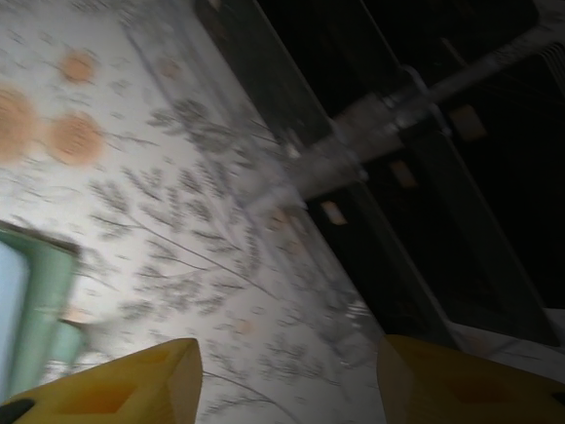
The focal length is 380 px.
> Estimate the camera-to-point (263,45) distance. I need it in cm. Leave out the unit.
14.3
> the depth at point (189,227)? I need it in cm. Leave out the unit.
21.4
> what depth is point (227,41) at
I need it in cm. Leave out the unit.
16.6
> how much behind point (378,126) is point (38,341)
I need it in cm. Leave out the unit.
7.4
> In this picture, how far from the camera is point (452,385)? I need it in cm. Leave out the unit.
7.0
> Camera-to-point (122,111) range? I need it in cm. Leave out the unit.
20.5
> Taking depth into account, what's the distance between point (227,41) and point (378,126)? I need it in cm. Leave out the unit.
7.7
